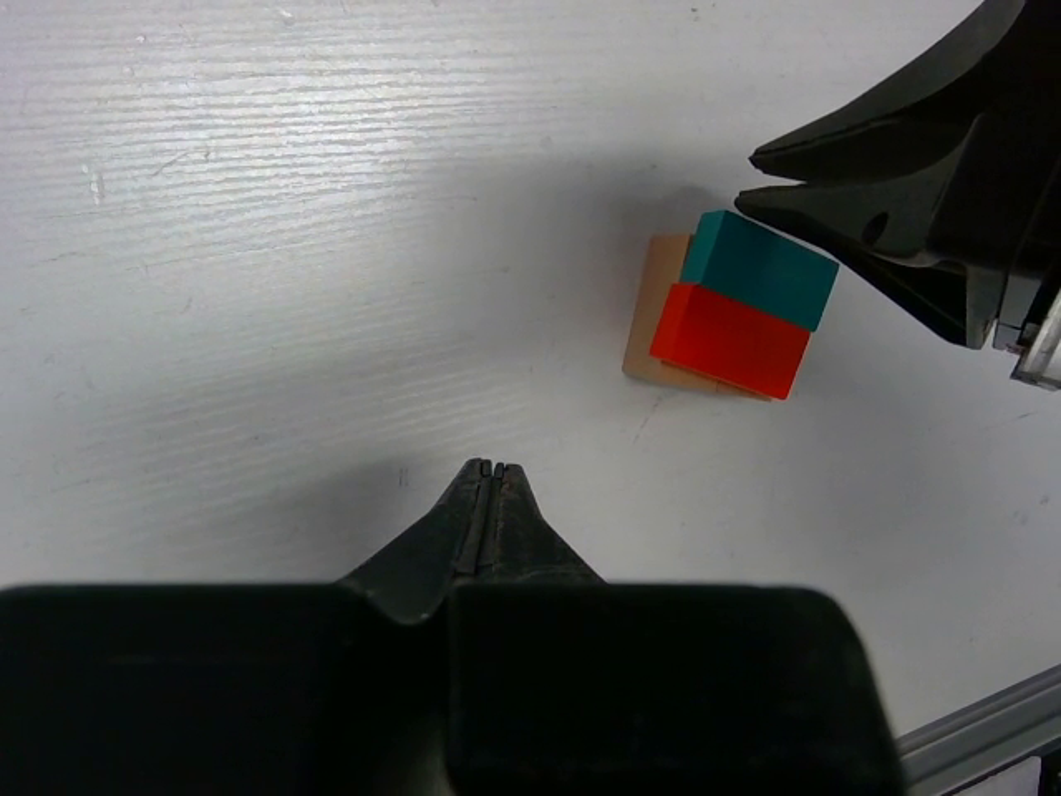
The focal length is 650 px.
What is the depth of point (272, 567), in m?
0.213
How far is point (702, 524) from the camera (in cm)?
26.5
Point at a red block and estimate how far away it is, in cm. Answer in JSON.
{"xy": [713, 335], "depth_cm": 20.7}
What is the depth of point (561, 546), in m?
0.095
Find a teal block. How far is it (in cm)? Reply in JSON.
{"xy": [738, 257], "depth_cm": 20.4}
